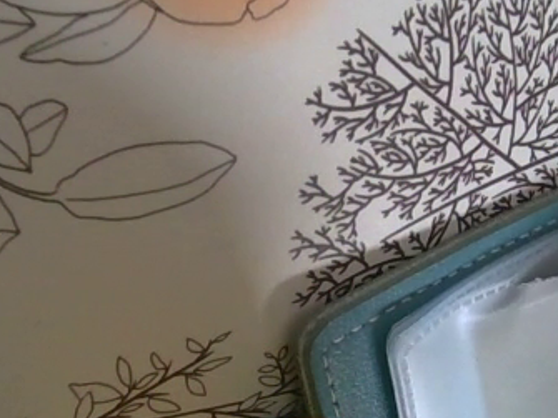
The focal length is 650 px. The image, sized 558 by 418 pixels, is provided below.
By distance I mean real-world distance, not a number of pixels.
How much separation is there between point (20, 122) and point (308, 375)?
0.049 m

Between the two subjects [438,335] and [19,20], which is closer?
[19,20]

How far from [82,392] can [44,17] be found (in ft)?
0.138

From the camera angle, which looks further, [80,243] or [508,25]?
[508,25]

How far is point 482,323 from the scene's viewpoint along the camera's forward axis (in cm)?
9.7

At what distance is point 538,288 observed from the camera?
99 millimetres

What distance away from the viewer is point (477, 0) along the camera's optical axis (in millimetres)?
87

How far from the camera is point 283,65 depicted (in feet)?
0.249

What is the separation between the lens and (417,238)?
0.309 feet

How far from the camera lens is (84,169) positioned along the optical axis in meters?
0.068

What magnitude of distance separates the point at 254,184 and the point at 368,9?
26 mm

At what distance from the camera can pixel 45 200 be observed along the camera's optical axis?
67 mm

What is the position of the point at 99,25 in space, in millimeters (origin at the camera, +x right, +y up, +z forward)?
(-18, 18, 65)

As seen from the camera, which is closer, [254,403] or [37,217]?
[37,217]

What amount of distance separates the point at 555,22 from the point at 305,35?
0.043 metres

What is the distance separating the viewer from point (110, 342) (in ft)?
0.247

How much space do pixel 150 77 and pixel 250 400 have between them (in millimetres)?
45

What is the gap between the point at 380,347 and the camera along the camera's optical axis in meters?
0.089

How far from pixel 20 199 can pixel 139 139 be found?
1.4 cm

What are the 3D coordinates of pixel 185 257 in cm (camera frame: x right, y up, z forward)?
(-1.1, -0.6, 7.7)

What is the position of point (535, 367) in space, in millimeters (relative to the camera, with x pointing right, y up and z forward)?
(41, -25, 103)
